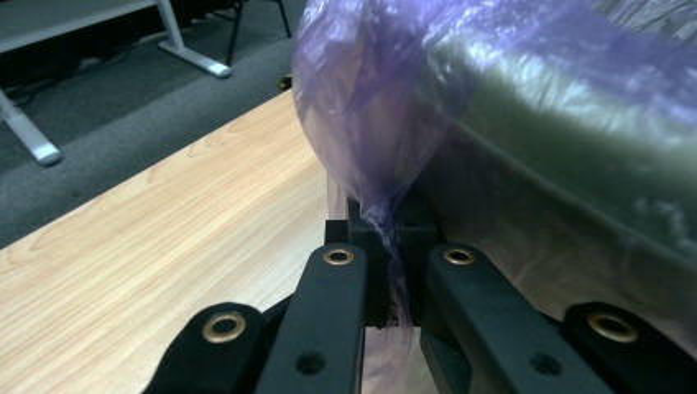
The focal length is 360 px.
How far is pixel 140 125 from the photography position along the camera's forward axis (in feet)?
4.588

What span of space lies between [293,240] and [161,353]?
0.109m

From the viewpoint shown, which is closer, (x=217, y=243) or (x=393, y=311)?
(x=393, y=311)

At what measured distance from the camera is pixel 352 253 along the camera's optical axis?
77 millimetres

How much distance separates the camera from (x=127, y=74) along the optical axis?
1650 mm

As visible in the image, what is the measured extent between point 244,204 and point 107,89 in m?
1.683

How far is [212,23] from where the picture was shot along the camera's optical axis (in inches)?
78.71

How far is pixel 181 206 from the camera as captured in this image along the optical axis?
0.289 metres

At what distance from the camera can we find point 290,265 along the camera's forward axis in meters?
0.253

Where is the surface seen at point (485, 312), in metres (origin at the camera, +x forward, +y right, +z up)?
(0.061, 0.023, -0.020)

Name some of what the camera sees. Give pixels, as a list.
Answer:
- bag [387, 105]

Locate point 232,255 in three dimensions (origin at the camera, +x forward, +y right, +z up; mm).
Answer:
(258, -84, -42)

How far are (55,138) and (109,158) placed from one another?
270 mm

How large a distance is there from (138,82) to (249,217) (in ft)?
5.505

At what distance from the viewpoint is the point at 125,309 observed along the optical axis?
22.8cm

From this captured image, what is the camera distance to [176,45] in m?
1.723

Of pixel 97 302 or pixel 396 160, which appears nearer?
pixel 396 160

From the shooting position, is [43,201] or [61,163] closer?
[43,201]
